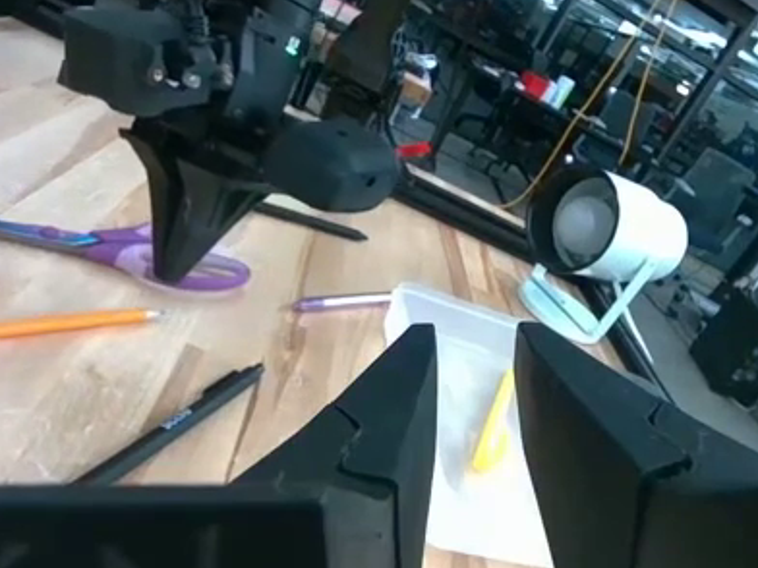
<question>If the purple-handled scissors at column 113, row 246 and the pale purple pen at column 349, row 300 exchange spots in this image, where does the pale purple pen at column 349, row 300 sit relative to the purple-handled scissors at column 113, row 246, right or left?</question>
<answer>Left.</answer>
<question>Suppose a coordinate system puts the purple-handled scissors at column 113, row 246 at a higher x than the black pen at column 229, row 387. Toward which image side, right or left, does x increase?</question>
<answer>Left.</answer>
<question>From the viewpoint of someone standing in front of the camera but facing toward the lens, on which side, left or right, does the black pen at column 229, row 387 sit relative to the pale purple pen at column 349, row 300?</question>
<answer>Right.</answer>
